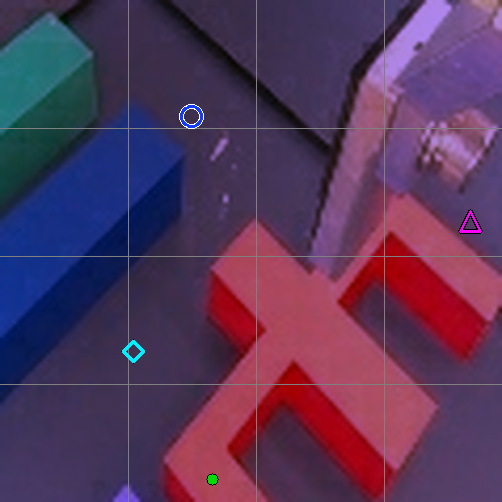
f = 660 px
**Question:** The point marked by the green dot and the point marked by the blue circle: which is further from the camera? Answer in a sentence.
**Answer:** Out of the point marked by the green dot and the point marked by the blue circle, the one further from the camera is the point marked by the blue circle.

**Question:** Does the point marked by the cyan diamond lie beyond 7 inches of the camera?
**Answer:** yes

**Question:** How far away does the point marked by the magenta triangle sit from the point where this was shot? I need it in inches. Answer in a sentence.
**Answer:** Seen from the camera, the point marked by the magenta triangle lies at a depth of 13.5 inches.

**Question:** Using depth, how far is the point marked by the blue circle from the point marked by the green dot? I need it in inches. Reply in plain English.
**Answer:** Straight-line distance, the point marked by the blue circle to the point marked by the green dot: 6.8 inches.

